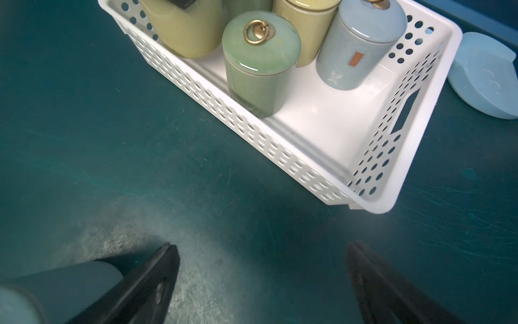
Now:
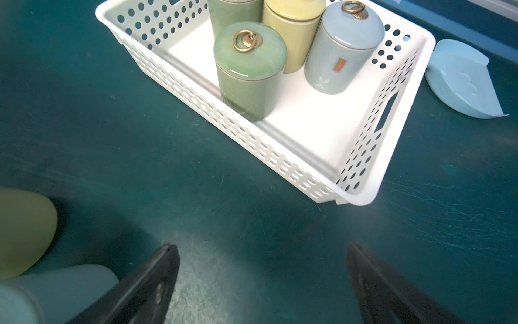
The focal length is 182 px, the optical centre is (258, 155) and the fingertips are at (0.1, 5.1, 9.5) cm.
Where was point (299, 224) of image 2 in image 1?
[308, 226]
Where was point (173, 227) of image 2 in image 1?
[179, 225]
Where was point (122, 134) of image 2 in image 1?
[127, 129]
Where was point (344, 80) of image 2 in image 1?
[359, 76]
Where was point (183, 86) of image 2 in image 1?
[190, 80]
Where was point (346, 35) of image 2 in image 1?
[364, 27]
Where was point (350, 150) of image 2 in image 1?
[363, 151]
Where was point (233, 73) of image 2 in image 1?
[243, 67]
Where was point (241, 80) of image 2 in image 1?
[251, 75]
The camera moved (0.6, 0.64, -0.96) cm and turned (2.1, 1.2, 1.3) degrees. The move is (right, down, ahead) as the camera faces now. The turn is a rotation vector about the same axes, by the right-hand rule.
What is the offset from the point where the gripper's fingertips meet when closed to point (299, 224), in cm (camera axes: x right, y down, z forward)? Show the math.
Match in image 1: (308, 226)
Lens distortion: small
Without the rotation = (308, 226) rotated by (-2.1, -1.2, -1.3) degrees = (306, 232)
Disparity in y = 232 - 224 = 8 px, too small to triangulate
Estimated depth ≈ 22.5 cm
Right of the camera ≈ 5.1 cm
Down from the camera ≈ 8.0 cm
Offset = (right, down, depth) - fingertips = (5.1, 8.0, 22.5) - (0.1, 5.1, 9.5) = (5.0, 2.9, 13.0) cm
Between the fingers? no
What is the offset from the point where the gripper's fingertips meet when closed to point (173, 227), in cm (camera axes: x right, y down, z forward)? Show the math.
Match in image 1: (179, 225)
Lens distortion: small
Without the rotation = (179, 225) rotated by (-2.1, -1.2, -1.3) degrees = (175, 235)
Disparity in y = 235 - 227 = 8 px, too small to triangulate
Estimated depth ≈ 20.9 cm
Right of the camera ≈ -9.8 cm
Down from the camera ≈ 7.7 cm
Offset = (right, down, depth) - fingertips = (-9.8, 7.7, 20.9) - (0.1, 5.1, 9.5) = (-9.9, 2.6, 11.4) cm
Between the fingers? no
